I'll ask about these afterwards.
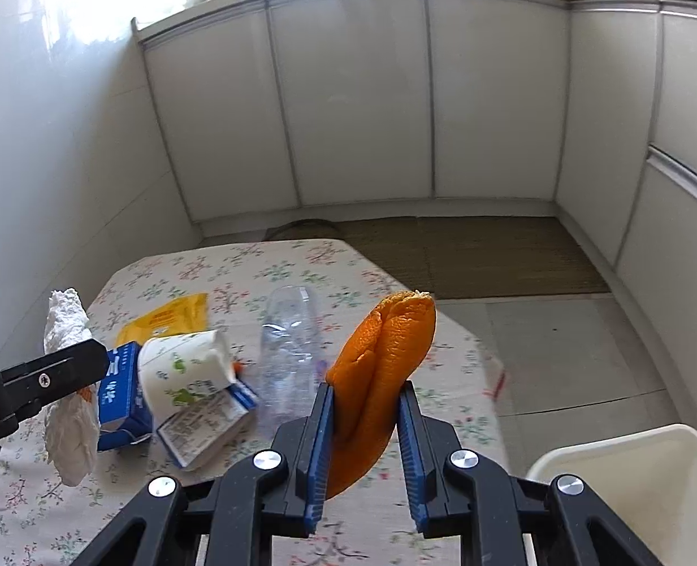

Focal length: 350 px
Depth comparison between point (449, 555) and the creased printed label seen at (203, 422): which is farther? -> the creased printed label seen at (203, 422)
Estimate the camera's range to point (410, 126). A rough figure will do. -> 87 centimetres
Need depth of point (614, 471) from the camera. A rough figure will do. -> 22 centimetres
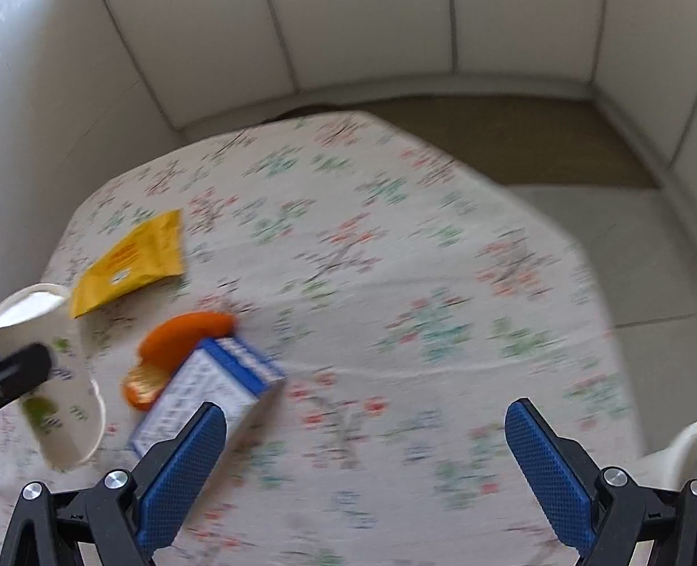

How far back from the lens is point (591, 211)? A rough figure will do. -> 53 centimetres
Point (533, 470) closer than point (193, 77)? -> yep
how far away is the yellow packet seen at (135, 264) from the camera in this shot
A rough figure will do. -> 26 centimetres
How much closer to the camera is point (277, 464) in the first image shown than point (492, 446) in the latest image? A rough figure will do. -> 8 centimetres
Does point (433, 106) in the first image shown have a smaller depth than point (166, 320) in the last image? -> nope
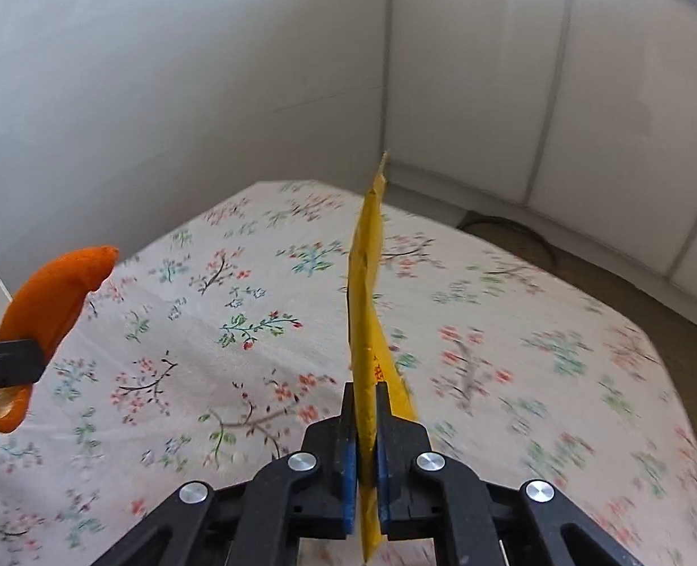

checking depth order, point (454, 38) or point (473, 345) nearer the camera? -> point (473, 345)
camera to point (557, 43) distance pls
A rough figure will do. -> 47 centimetres
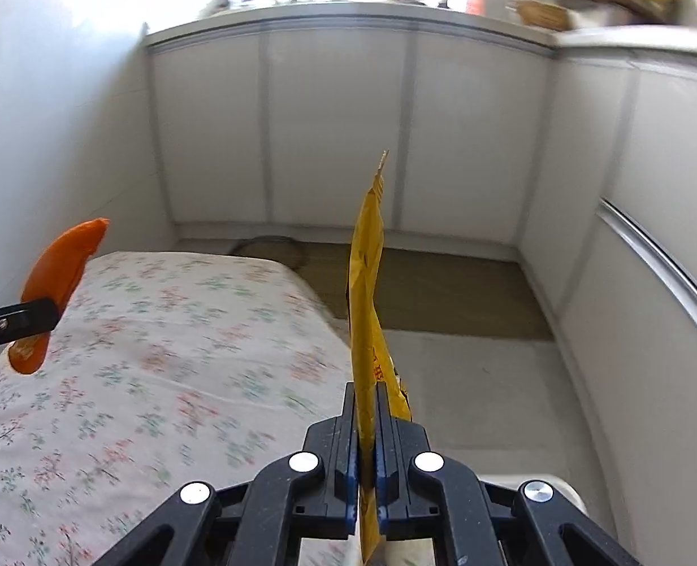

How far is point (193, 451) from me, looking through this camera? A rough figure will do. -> 29 centimetres
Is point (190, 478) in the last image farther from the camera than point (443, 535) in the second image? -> yep
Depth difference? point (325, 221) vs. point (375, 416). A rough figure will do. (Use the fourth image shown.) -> 100 centimetres
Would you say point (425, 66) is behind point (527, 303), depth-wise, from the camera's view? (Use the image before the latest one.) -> yep
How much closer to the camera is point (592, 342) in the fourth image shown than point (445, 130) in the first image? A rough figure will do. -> 31 centimetres
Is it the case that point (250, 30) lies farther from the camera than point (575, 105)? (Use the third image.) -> nope
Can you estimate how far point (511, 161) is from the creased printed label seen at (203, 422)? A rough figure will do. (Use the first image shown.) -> 99 centimetres
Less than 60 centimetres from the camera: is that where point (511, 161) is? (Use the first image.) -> nope
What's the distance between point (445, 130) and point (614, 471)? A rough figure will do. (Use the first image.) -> 88 centimetres
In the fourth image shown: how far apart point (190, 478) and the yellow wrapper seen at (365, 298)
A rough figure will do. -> 30 centimetres
